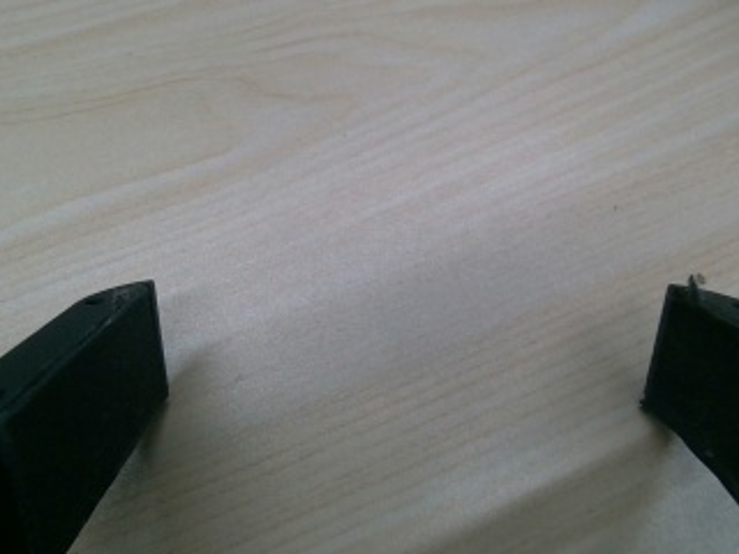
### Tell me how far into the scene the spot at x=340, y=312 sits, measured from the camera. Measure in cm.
Around 10.4 cm.

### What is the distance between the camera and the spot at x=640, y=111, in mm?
129 mm.

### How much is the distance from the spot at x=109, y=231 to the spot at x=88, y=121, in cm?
roughly 3.6 cm

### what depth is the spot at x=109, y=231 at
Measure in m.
0.113 m or so.

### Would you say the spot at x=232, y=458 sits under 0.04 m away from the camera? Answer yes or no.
No.

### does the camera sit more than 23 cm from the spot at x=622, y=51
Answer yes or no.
No.

